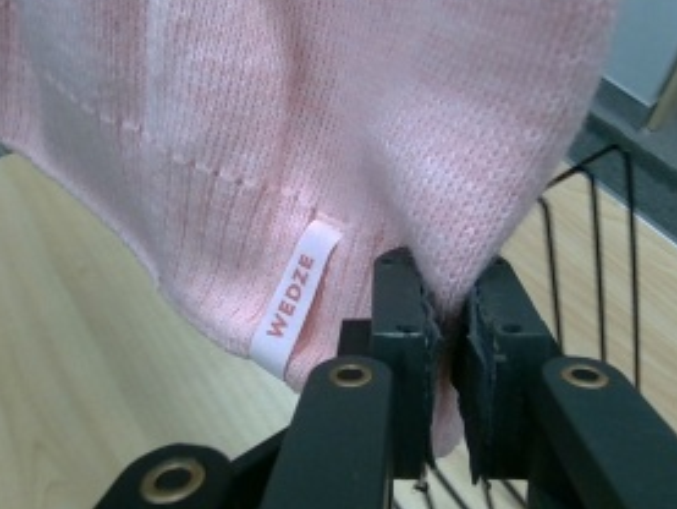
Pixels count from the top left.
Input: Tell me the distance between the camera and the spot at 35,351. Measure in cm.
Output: 39.1 cm
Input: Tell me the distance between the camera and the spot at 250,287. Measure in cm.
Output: 15.2 cm
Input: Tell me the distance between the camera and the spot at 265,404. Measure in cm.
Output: 35.8 cm
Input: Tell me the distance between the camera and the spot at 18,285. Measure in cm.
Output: 42.6 cm
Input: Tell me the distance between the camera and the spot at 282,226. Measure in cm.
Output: 14.0 cm
